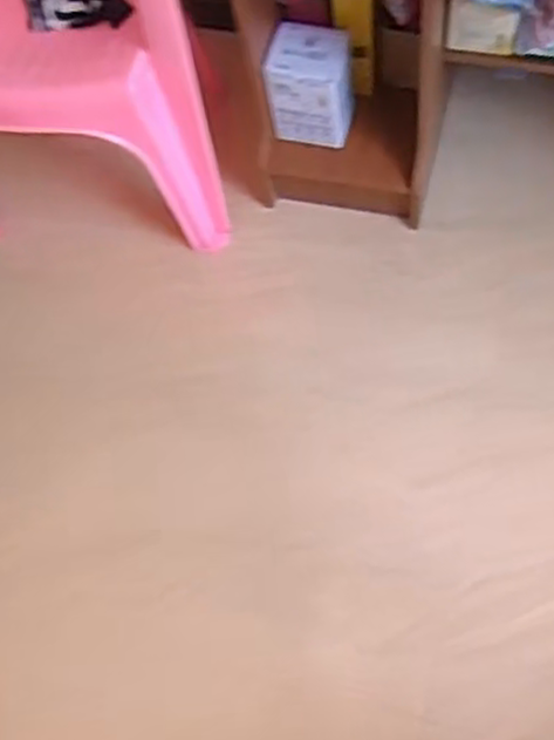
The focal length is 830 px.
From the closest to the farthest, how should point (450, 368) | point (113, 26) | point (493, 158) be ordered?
point (113, 26)
point (493, 158)
point (450, 368)

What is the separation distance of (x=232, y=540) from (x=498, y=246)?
0.872 metres

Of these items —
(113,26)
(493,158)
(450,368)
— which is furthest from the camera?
(450,368)

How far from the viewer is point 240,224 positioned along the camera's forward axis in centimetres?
176.4

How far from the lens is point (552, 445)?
1740mm

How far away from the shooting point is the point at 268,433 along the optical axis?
1.945m

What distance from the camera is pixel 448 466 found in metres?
1.804

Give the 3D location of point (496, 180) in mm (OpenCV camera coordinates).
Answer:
(426, -366, 1620)

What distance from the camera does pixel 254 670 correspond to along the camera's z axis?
1.751 m

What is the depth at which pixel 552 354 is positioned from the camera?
170.6 cm

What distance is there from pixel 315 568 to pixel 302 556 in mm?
40

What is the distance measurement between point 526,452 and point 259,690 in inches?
30.37

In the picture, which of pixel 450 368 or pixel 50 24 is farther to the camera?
pixel 450 368

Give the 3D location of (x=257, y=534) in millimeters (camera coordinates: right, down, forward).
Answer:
(-46, 378, 1886)

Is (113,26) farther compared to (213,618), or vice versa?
(213,618)

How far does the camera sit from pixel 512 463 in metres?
1.768

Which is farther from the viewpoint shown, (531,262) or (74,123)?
(531,262)

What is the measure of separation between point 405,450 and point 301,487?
26.3 cm

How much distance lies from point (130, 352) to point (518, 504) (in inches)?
37.28

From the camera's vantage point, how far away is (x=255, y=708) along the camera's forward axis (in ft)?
5.570

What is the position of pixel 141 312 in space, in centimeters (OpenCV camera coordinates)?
(-30.5, -12.7, 191.9)

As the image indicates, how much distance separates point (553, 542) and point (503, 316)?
50.4cm

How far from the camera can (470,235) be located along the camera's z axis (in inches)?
66.00
